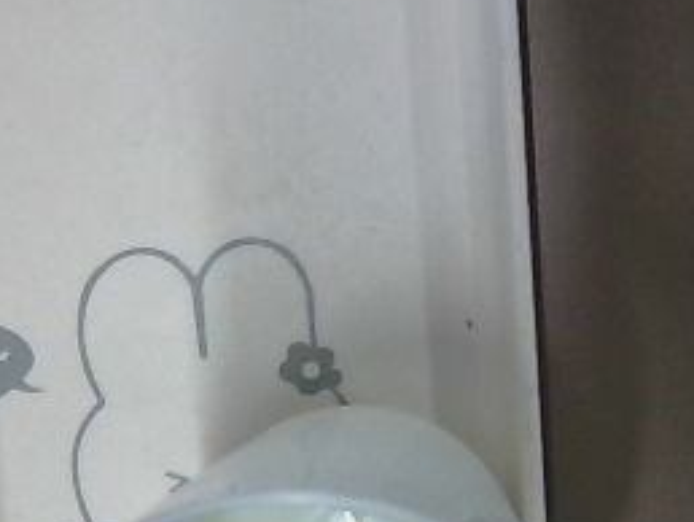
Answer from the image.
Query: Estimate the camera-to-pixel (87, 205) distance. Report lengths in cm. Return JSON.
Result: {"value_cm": 22.7}
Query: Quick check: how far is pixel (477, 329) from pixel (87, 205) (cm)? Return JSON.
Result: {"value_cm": 7.2}
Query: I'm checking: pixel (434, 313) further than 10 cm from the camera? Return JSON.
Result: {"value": true}
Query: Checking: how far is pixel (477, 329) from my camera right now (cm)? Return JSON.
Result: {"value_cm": 22.1}
